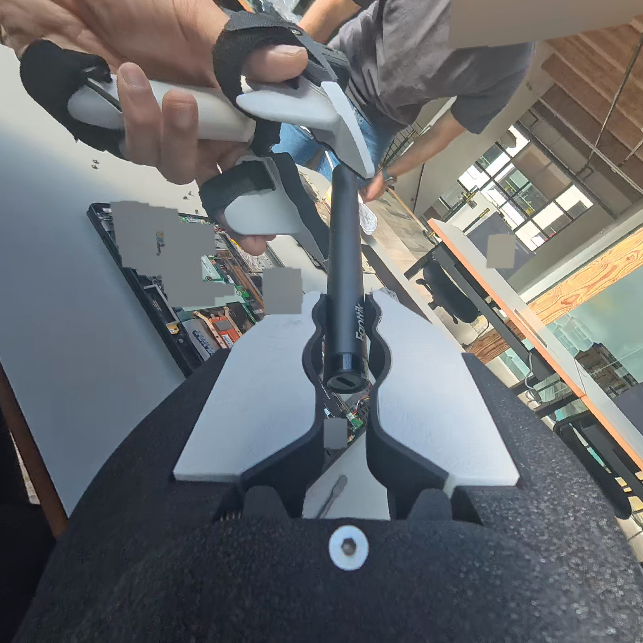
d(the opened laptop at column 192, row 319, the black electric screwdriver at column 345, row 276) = 21.3 cm
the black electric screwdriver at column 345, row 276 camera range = 14.5 cm
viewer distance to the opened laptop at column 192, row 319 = 31.4 cm
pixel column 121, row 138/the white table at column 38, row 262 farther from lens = the white table at column 38, row 262
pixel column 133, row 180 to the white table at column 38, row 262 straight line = 17.7 cm
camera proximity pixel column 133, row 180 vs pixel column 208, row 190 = pixel column 208, row 190
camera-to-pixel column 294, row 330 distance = 10.3 cm
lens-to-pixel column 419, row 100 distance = 101.5 cm
